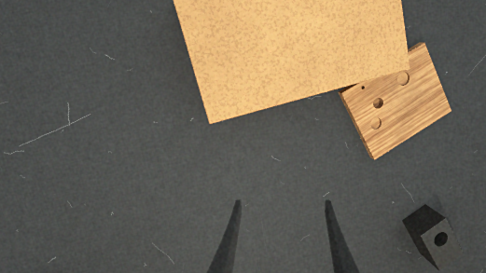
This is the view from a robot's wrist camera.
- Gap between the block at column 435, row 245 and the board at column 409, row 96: 12 cm
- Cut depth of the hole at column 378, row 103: 1 cm
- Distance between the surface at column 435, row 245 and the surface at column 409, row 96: 21 cm
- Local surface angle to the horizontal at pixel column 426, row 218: 90°
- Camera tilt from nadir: 16°
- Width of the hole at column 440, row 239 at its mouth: 2 cm
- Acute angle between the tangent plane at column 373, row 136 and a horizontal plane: 0°
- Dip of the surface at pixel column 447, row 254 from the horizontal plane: 0°
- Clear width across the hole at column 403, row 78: 2 cm
